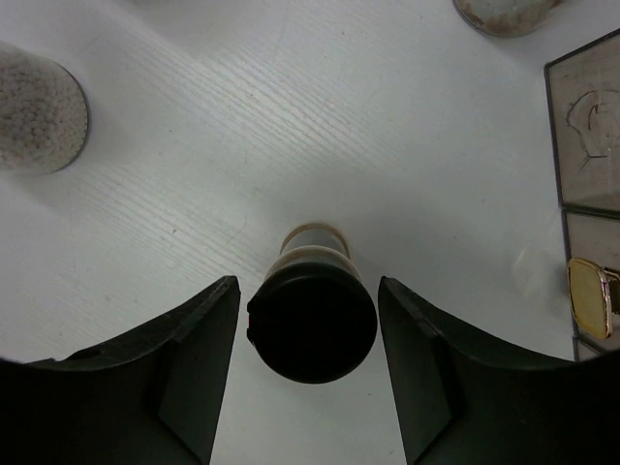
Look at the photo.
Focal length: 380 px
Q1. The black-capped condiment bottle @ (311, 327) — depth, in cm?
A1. 11.7

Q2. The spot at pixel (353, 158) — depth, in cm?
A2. 21.2

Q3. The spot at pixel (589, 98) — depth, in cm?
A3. 17.6

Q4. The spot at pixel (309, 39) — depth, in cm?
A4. 20.2

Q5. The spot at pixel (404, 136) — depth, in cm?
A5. 21.0

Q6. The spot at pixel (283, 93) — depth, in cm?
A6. 20.7

